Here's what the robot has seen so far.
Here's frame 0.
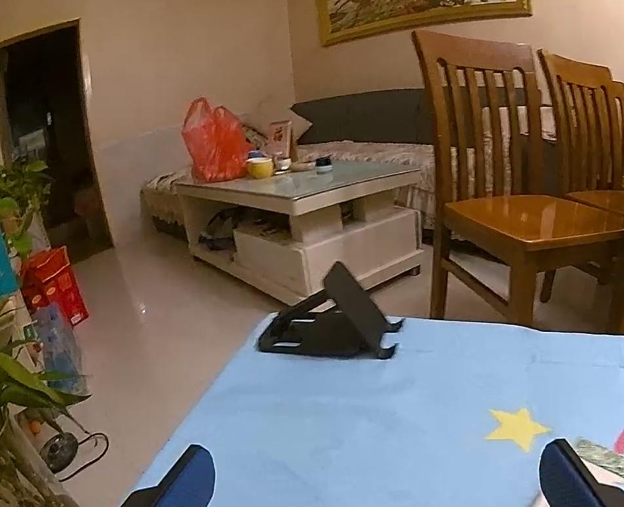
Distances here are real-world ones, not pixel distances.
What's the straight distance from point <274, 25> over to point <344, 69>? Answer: It's about 1.00 meters.
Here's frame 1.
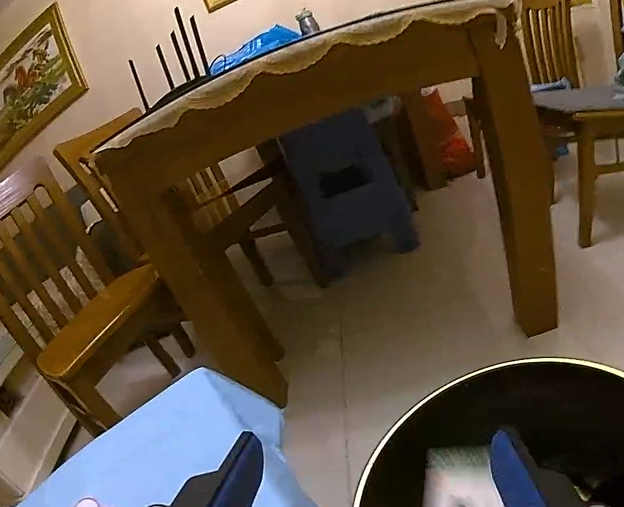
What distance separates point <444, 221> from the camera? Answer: Depth: 1.63 meters.
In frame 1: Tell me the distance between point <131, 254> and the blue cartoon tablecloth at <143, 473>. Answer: Around 1.12 meters, point to point.
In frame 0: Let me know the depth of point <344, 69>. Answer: It's about 3.32 meters away.
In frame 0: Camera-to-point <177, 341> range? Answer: About 1.47 meters.
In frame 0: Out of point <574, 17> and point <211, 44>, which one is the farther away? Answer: Point <211, 44> lies farther out.
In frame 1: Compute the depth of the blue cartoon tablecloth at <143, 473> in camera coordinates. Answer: It's 0.30 meters away.
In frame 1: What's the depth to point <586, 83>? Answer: It's about 1.66 meters away.
